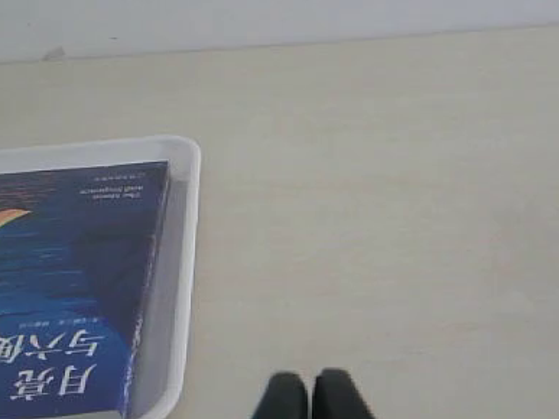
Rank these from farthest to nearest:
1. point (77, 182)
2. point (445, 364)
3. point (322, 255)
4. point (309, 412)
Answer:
point (77, 182) → point (322, 255) → point (445, 364) → point (309, 412)

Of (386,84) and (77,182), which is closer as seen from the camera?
(77,182)

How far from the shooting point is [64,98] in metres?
0.612

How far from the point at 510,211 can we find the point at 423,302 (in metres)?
0.099

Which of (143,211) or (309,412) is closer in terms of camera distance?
(309,412)

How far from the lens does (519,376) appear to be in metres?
0.325

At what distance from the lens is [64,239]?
1.386ft

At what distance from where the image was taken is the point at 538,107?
0.531 meters

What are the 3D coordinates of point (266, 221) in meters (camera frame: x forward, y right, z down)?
(0.443, -0.008, 0.008)

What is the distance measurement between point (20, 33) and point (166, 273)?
1.216 feet

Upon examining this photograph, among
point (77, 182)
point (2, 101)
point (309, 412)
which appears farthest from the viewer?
point (2, 101)

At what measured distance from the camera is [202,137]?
0.537 metres

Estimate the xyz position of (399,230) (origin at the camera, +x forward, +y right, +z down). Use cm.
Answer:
(42.4, 7.2, 1.3)

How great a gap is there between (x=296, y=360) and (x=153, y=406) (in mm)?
71

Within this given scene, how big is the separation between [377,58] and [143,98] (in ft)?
0.674

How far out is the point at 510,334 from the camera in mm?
347

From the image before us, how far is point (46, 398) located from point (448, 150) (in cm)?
30.5

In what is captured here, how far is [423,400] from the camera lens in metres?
0.319

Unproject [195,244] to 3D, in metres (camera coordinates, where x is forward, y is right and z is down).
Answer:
(0.430, -0.050, 0.021)

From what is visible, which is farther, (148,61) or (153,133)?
(148,61)

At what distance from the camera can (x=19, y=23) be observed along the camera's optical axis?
66.2 centimetres

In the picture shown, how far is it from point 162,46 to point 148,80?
58mm

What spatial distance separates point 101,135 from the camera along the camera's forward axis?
55.4 cm
